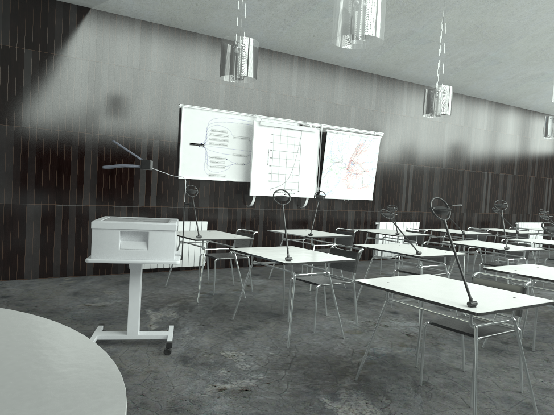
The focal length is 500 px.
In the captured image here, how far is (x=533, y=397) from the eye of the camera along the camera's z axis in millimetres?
2795

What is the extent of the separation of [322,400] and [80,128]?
462 cm

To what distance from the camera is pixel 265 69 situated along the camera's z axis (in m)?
7.51

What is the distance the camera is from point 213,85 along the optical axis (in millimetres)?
7048

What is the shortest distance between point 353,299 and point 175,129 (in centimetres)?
323

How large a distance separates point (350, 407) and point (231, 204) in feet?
15.5

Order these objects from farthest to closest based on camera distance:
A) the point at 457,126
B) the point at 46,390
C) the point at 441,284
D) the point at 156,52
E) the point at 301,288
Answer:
the point at 457,126, the point at 156,52, the point at 301,288, the point at 441,284, the point at 46,390

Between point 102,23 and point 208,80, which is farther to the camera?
point 208,80

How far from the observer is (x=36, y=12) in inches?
228

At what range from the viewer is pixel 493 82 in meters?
9.64

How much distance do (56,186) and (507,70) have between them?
786 cm

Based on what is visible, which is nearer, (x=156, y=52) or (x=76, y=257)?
(x=76, y=257)

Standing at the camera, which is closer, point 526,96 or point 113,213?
point 113,213

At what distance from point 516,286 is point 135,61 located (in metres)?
5.23

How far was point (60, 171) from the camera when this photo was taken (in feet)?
19.7

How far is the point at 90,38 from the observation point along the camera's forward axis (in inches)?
242

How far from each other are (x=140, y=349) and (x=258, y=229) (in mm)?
4069

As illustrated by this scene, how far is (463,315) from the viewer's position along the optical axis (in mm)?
3366

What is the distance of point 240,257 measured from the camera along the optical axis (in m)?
5.66

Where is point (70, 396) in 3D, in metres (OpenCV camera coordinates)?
(-0.44, 0.40, 1.08)

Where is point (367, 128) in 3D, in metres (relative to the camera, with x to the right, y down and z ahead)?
(1.55, -1.36, 8.68)

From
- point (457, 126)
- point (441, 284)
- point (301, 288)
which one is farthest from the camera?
point (457, 126)

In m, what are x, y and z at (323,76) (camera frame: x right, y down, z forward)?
(0.75, -2.11, 8.11)
